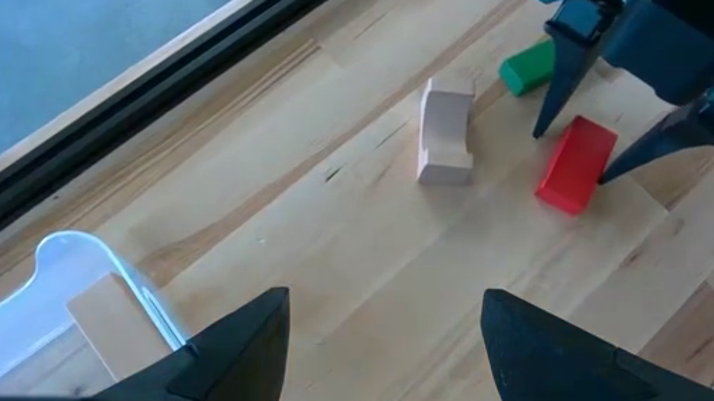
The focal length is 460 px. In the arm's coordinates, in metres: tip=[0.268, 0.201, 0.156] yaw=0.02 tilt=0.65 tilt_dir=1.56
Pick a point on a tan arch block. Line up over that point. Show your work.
Tan arch block: pixel (445, 131)
Going straight down, the gripper lands at: (362, 348)
Error right in the picture ≈ 0.055 m
Error up in the picture ≈ 0.140 m
Picture right, in the arm's axes = (cos(yaw), sin(yaw)) = (cos(0.02), sin(0.02)) = (1.000, 0.020)
Picture up, in the arm's axes = (-sin(yaw), cos(yaw)) = (-0.020, 1.000)
Move = error right × picture right + error up × picture up = 0.055 × (1.000, 0.020) + 0.140 × (-0.020, 1.000) = (0.052, 0.141) m
Goal = tip + move = (0.268, 0.201) + (0.052, 0.141) = (0.320, 0.342) m
Length of the move = √(0.052² + 0.141²) = 0.150 m
Lined up already (within 0.02 m)? 0.150 ≥ 0.02, so no
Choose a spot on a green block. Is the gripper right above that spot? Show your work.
Green block: pixel (528, 68)
Going straight down, the gripper lands at: (362, 348)
Error right in the picture ≈ 0.115 m
Error up in the picture ≈ 0.188 m
Picture right, in the arm's axes = (cos(yaw), sin(yaw)) = (cos(0.02), sin(0.02)) = (1.000, 0.020)
Picture up, in the arm's axes = (-sin(yaw), cos(yaw)) = (-0.020, 1.000)
Move = error right × picture right + error up × picture up = 0.115 × (1.000, 0.020) + 0.188 × (-0.020, 1.000) = (0.111, 0.190) m
Goal = tip + move = (0.268, 0.201) + (0.111, 0.190) = (0.379, 0.391) m
Length of the move = √(0.111² + 0.190²) = 0.220 m
Lined up (within 0.02 m)? 0.220 ≥ 0.02, so no
